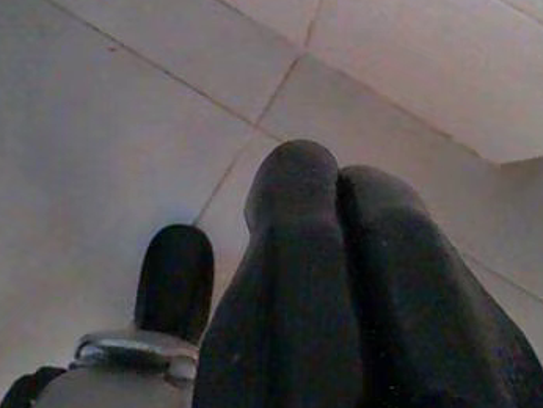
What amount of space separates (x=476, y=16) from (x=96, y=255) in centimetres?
41.9

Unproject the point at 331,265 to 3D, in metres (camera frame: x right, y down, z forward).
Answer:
(0.006, 0.006, 0.066)

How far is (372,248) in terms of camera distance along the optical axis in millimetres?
71

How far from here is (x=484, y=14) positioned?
37.5 centimetres

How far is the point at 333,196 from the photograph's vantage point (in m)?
0.082

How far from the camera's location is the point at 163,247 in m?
0.614

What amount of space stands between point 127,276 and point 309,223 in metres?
0.581

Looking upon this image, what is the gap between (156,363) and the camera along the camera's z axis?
0.293m

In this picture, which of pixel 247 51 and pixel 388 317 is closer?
pixel 388 317

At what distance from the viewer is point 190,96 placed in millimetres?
636

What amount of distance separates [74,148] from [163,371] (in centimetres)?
39.7

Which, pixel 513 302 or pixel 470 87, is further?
pixel 513 302

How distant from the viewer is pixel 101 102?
632mm

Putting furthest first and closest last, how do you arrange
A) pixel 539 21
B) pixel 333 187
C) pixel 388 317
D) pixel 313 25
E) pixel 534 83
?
pixel 313 25 → pixel 534 83 → pixel 539 21 → pixel 333 187 → pixel 388 317

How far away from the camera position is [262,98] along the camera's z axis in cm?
63.8

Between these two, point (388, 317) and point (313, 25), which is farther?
point (313, 25)

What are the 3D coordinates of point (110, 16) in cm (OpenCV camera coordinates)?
(-16.5, -19.2, 63.3)

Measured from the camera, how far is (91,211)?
0.628m

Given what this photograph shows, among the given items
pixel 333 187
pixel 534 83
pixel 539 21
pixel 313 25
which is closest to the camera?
pixel 333 187

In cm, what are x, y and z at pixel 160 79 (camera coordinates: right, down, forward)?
(-11.3, -12.7, 63.5)

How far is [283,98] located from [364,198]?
0.568m

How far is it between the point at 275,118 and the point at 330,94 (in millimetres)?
60

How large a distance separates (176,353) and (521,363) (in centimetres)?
25.2
